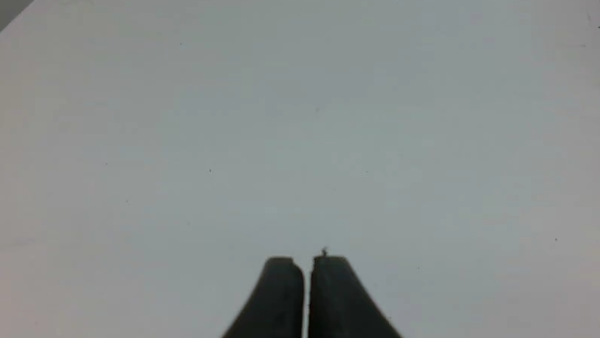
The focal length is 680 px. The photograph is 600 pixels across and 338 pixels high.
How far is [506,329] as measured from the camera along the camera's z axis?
289mm

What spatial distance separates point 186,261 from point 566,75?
266 millimetres

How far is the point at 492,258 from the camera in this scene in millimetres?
318

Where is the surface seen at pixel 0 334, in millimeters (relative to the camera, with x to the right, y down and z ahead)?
(-124, 68, 287)

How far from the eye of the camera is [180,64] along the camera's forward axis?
1.438 ft

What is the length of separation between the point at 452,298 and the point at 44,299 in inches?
6.98

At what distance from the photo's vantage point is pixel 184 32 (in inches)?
18.41

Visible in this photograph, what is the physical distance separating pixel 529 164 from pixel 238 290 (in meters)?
0.17

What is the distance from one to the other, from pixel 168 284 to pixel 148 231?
0.115 ft

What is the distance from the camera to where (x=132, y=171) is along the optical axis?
0.36 m

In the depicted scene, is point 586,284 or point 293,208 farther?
point 293,208

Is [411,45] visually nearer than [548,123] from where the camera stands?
No

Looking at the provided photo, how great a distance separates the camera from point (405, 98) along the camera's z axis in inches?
16.13

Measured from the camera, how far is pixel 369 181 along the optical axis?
13.99 inches

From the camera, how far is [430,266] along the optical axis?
31.4 centimetres

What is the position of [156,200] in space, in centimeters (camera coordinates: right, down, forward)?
(-7.2, 1.6, 34.6)

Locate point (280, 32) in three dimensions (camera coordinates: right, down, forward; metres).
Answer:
(-0.014, -0.094, 0.467)

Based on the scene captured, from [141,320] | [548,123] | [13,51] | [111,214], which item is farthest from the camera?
[13,51]

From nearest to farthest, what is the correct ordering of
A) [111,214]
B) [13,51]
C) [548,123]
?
[111,214], [548,123], [13,51]

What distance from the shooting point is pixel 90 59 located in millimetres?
443

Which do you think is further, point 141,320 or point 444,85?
point 444,85

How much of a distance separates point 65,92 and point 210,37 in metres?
0.10

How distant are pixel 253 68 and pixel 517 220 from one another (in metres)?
0.19
